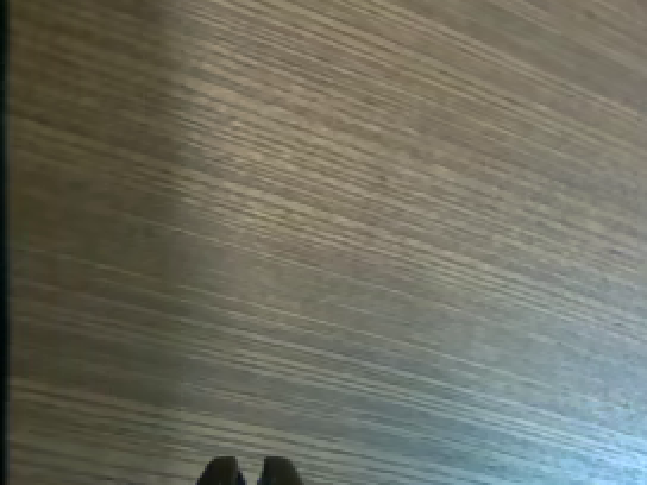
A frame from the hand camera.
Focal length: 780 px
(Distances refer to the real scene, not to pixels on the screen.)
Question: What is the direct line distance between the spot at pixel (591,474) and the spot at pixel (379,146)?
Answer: ~13.1 cm

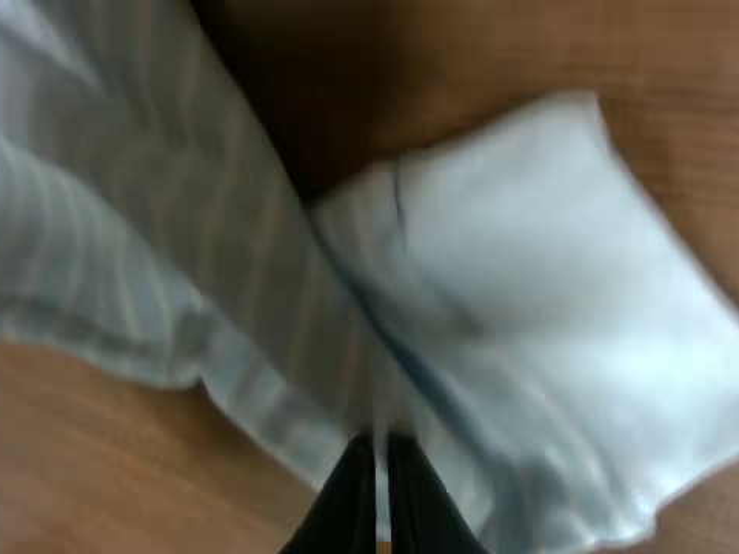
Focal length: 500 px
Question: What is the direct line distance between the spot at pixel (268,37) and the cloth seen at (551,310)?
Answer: ~7.3 cm

